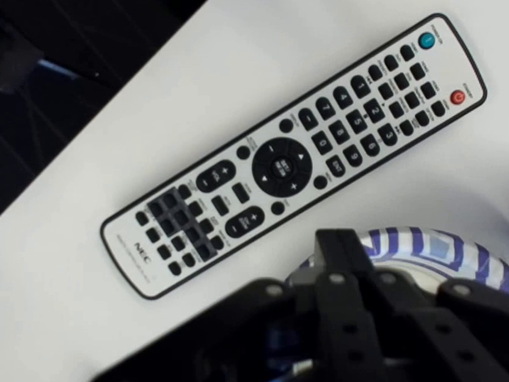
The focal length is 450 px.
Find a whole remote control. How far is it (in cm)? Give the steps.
Pixel: (410, 87)
Edges: (118, 266), (468, 52)
Apparent size = √((468 − 118)² + (266 − 52)²) = 410 px
Physical size ≈ 20.7 cm
Distance = focal length × physical size ÷ apparent size = 450 × 20.7 ÷ 410 = 22.7 cm
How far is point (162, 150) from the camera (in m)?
0.24
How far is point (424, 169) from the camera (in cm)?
24.4
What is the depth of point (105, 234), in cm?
23.4
